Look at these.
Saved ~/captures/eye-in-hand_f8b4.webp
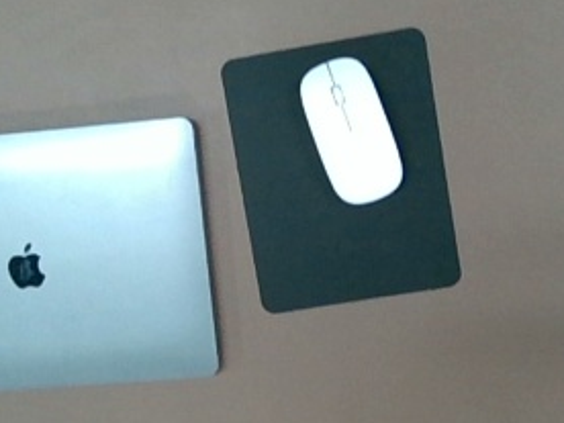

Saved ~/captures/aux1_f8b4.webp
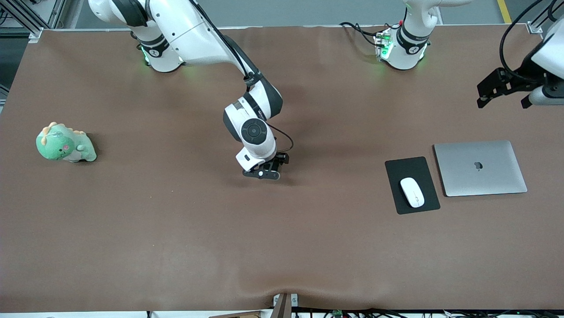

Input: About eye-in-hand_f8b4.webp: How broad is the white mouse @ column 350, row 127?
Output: 5.8 cm
